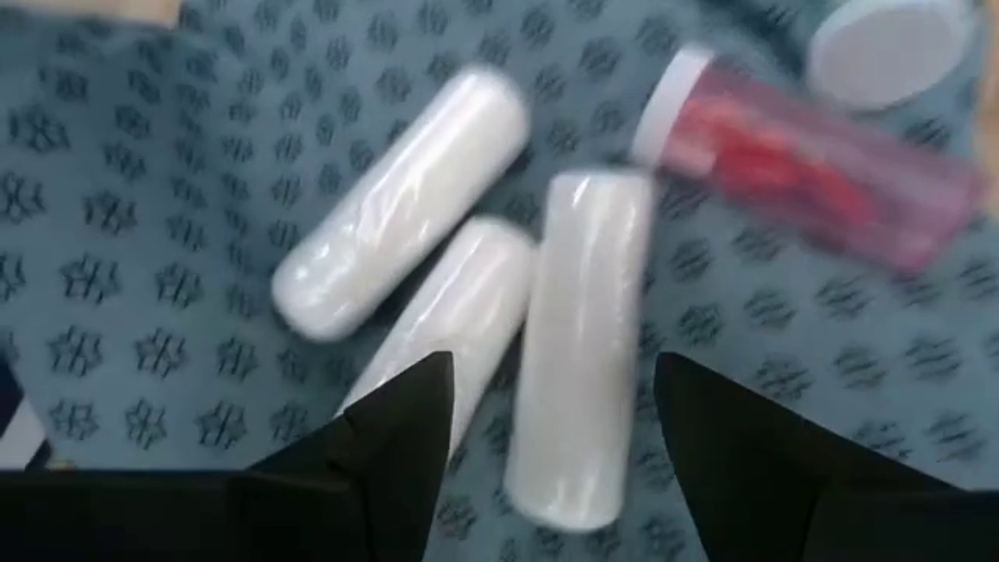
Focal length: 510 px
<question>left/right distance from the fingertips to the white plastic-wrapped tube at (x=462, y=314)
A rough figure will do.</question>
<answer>2 cm left.</answer>
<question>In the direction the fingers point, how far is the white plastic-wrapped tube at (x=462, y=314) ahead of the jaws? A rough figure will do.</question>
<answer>About 2 cm.</answer>
